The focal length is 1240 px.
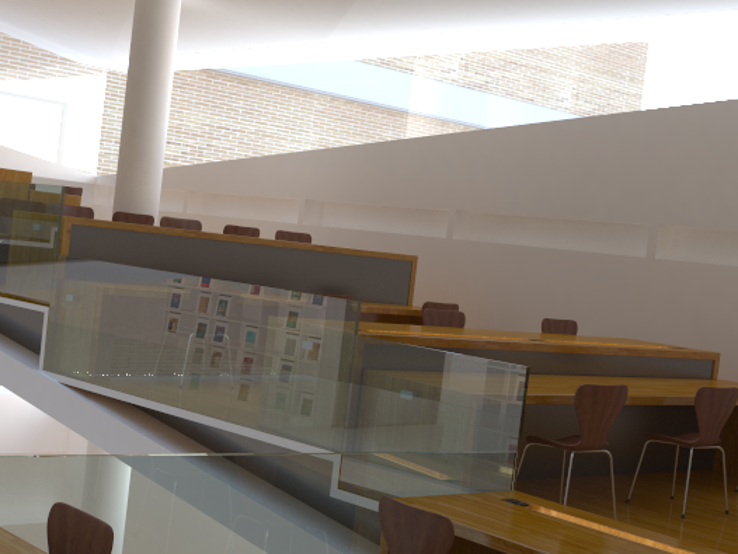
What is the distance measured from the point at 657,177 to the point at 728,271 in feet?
3.20

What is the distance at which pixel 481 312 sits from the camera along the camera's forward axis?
10.7 metres

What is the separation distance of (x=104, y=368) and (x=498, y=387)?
3.10 meters

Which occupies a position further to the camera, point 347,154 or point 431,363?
point 347,154

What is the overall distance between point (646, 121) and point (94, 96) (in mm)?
8851

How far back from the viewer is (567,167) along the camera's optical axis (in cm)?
1011

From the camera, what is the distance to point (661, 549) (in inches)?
183

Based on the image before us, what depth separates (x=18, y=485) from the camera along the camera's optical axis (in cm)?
411

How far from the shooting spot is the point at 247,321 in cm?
678

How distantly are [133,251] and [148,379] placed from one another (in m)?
1.45

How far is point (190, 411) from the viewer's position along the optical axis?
707cm

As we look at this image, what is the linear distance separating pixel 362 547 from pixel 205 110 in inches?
399

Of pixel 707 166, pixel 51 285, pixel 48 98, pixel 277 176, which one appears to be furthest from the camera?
pixel 48 98

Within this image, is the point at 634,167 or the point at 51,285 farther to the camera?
the point at 634,167

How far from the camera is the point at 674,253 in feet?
31.3

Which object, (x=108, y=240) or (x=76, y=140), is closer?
(x=108, y=240)

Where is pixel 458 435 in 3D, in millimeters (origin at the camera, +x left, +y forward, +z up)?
(-408, 5677, -725)

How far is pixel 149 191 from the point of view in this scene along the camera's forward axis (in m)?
11.8

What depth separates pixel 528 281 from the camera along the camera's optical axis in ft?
33.9

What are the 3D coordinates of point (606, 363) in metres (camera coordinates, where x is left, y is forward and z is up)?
(-1.45, 7.54, -0.53)

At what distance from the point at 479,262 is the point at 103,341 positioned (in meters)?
4.05

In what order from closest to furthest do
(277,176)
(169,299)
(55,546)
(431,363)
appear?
(55,546) → (431,363) → (169,299) → (277,176)

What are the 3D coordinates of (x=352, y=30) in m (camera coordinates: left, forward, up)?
(0.15, 11.85, 2.35)
